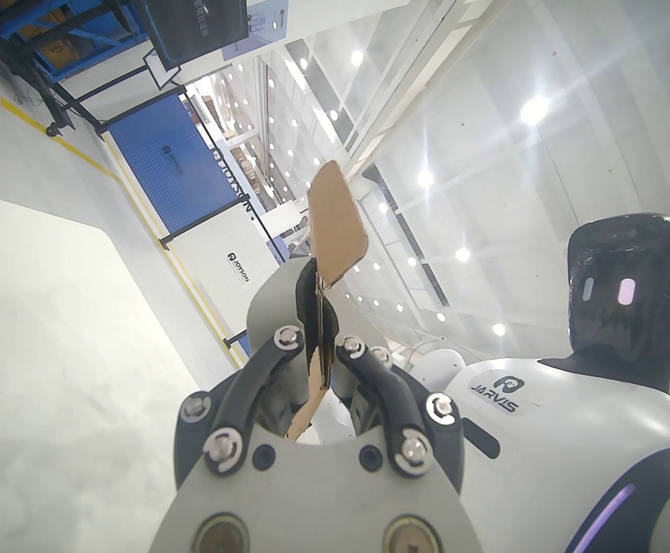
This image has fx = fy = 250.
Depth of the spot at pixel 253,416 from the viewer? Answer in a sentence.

From the lens, the spot at pixel 253,416 is about 0.2 ft away.

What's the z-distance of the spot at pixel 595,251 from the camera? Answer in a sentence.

The distance from the camera to the spot at pixel 595,251 is 1.2 ft.

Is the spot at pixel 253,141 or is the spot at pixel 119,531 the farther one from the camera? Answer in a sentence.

Of the spot at pixel 253,141 and the spot at pixel 119,531, the one sitting further away is the spot at pixel 253,141.

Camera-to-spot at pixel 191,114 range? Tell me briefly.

The depth of the spot at pixel 191,114 is 10.6 ft.

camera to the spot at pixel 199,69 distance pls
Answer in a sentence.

The camera depth at the spot at pixel 199,69 is 9.1 ft.

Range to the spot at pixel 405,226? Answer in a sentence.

Along the camera's viewing axis, the spot at pixel 405,226 is 20.5 ft out.

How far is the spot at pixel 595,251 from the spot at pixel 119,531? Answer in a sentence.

The straight-line distance between the spot at pixel 595,251 and the spot at pixel 119,531 is 2.5 ft.

